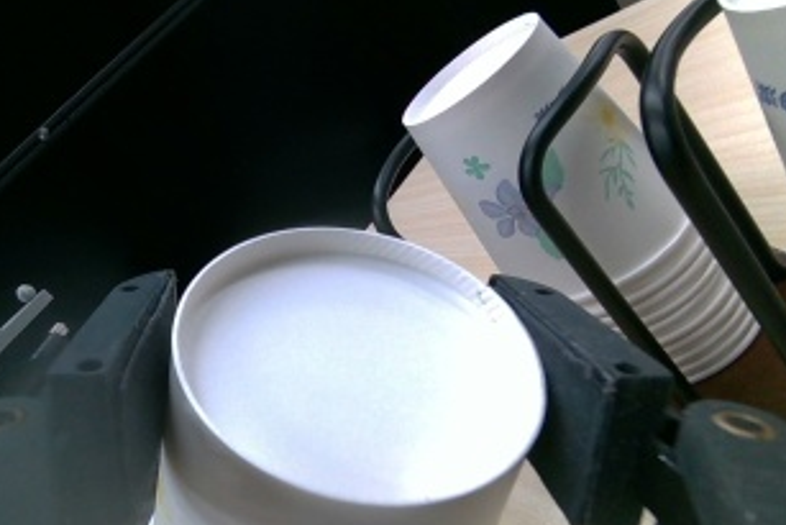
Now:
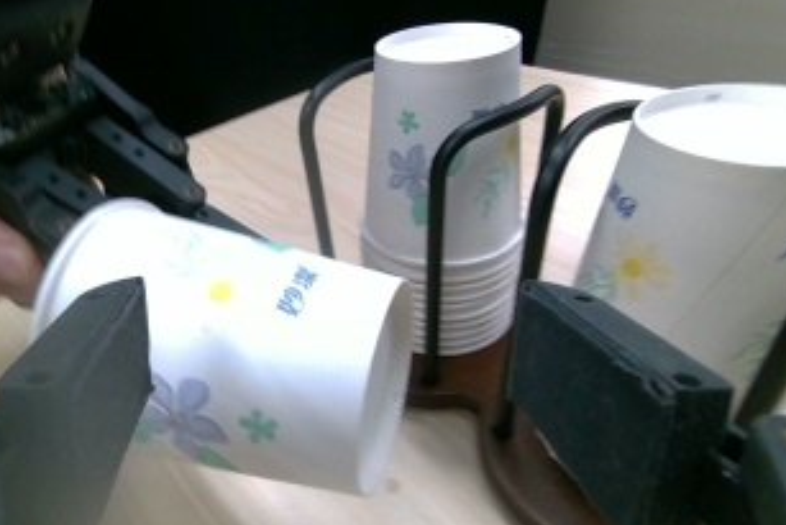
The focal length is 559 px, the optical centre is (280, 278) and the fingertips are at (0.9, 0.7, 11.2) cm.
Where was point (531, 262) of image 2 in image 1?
[717, 225]
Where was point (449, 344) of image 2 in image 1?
[691, 367]
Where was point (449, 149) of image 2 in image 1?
[530, 169]
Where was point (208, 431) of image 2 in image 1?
out of view
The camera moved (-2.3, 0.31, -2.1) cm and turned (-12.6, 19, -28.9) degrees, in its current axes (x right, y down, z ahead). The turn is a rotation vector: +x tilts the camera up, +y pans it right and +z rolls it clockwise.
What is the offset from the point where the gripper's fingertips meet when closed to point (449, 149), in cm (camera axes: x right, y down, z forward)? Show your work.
Same point in image 1: (530, 169)
Lens distortion: small
Corrected for the turn = (530, 169) rotated by (12.6, -19, 28.9) degrees = (391, 142)
Disparity in x = 391 - 449 = -58 px
Pixels from centre = 391 - 280 = 111 px
Depth = (focal length * move right - pixels from centre * move ahead) / disparity = (559 * (-2.3) - 111 * (-2.1)) / (-58) = (-1285.7 - (-233.1)) / (-58) = -1052.6 / (-58) = 18.1 cm
Right of the camera = (x - centre x) * depth / focal length = (449 - 280) * 18.1 / 559 = 5.5 cm
Down from the camera = (y - centre y) * depth / focal length = (149 - 278) * 18.1 / 559 = -4.2 cm
Offset = (right, down, depth) - fingertips = (5.5, -4.2, 18.1) - (0.9, 0.7, 11.2) = (4.6, -4.9, 6.9) cm
If I closed now, would that point be between the fingertips? no
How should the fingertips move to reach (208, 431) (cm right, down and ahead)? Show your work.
Same point in image 1: out of view, so can't triangulate
Estimated depth: about 12.3 cm
Right of the camera = (x - centre x) * depth / focal length = (208 - 280) * 12.3 / 559 = -1.6 cm
Down from the camera = (y - centre y) * depth / focal length = (431 - 278) * 12.3 / 559 = 3.4 cm
Offset = (right, down, depth) - fingertips = (-1.6, 3.4, 12.3) - (0.9, 0.7, 11.2) = (-2.5, 2.7, 1.1) cm
If I closed now, would that point be between the fingertips? no
